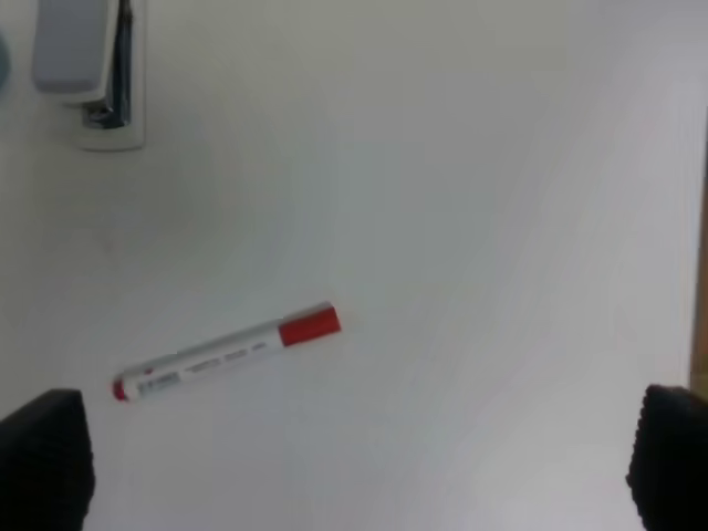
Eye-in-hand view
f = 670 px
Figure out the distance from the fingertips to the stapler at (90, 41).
337 millimetres

